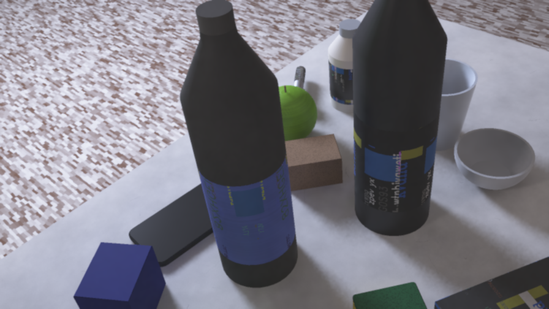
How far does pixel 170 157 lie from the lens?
81.7 cm

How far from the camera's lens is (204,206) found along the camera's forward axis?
2.383 ft

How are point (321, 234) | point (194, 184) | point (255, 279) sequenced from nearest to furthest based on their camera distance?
point (255, 279) → point (321, 234) → point (194, 184)

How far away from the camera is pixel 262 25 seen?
2666mm

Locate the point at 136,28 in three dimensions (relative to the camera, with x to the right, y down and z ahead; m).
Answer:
(-0.651, -0.596, 2.766)

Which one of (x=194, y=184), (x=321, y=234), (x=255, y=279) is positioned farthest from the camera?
(x=194, y=184)

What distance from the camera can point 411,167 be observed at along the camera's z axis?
60.2 centimetres

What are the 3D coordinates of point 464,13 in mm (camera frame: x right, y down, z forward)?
(834, -616, 2562)

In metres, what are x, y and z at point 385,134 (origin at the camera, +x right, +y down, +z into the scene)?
(0.110, -0.020, 0.576)

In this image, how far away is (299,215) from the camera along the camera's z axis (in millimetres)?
711

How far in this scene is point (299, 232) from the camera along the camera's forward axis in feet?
2.27

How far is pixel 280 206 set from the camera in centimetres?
57.6

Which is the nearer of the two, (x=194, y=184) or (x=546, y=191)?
(x=546, y=191)

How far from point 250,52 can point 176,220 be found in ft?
0.97

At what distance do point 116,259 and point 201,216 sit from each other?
0.14 meters

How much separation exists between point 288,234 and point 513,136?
0.32 meters

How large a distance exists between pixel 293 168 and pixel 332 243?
0.10 metres

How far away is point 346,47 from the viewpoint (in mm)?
793

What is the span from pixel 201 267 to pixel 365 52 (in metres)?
0.31

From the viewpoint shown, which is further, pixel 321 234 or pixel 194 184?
pixel 194 184

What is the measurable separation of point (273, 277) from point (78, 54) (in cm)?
227.0

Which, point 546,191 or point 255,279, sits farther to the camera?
point 546,191

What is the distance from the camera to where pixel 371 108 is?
0.57 meters
